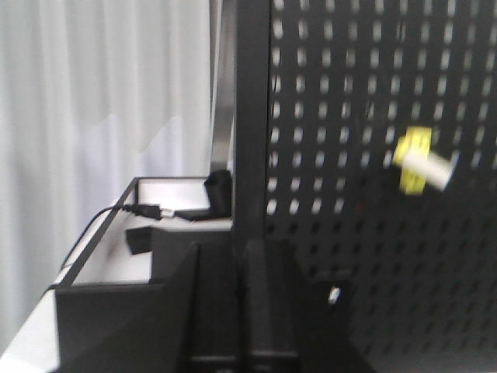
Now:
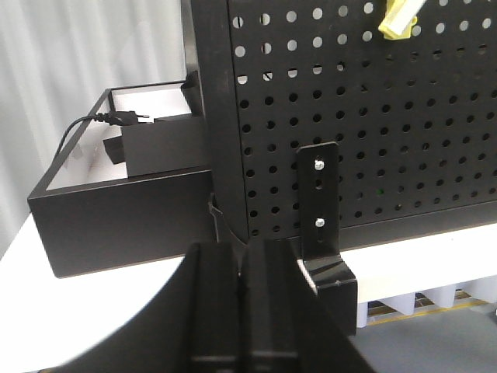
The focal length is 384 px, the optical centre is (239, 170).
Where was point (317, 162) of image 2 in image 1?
[333, 289]
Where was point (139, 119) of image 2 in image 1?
[162, 213]
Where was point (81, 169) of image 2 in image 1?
[101, 259]
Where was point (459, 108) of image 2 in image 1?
[469, 255]
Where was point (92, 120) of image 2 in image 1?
[120, 210]
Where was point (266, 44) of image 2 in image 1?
[296, 181]
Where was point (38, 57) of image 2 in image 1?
[75, 138]
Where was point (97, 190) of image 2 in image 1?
[118, 293]
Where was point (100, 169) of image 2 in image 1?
[118, 259]
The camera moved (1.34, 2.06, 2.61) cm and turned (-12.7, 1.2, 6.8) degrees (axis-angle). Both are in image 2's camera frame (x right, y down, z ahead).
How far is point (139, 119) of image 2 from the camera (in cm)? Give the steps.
Same point in image 1: (162, 213)
Lens distortion: small
Without the rotation = (162, 213) rotated by (12.7, -1.2, -6.8) degrees = (154, 137)
Shift in y = 137 - 119 = 18 px
Pixels from centre = 137 - 170 = -33 px
Depth = (focal length * move down - pixels from centre * move ahead) / shift = (384 * 2.06 - (-33) * 2.61) / 18 = (791.04 - (-86.13)) / 18 = 877.17 / 18 = 48.7 cm
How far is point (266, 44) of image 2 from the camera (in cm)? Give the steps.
Same point in image 1: (296, 181)
Lens distortion: small
Without the rotation = (296, 181) rotated by (12.7, -1.2, -6.8) degrees = (285, 89)
Shift in y = 89 - 44 = 45 px
Pixels from centre = 89 - 170 = -81 px
Depth = (focal length * move down - pixels from centre * move ahead) / shift = (384 * 2.06 - (-81) * 2.61) / 45 = (791.04 - (-211.41)) / 45 = 1002.45 / 45 = 22.3 cm
